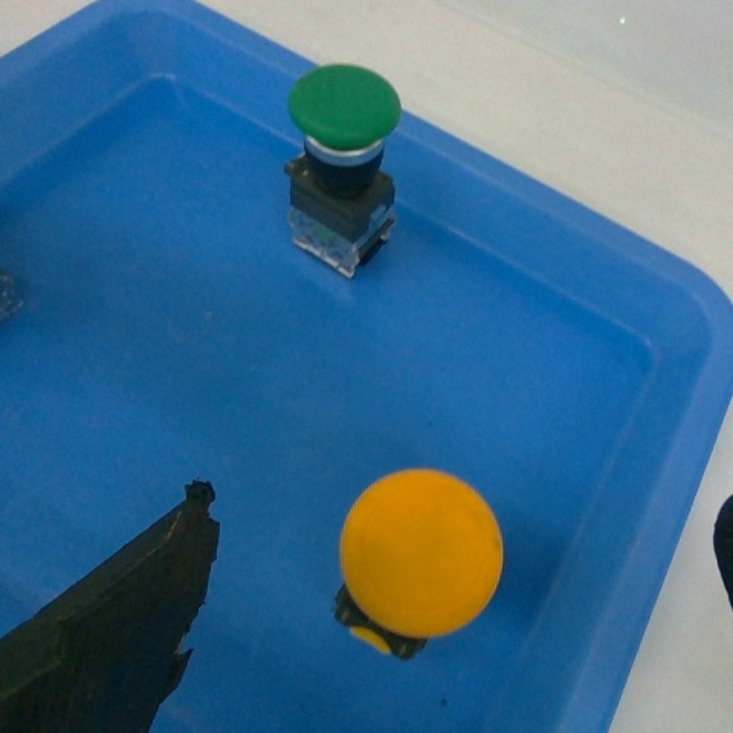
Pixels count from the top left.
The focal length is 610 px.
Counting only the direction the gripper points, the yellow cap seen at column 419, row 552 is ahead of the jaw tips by two centimetres.
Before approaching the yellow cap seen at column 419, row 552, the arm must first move one centimetre left and three centimetres down.
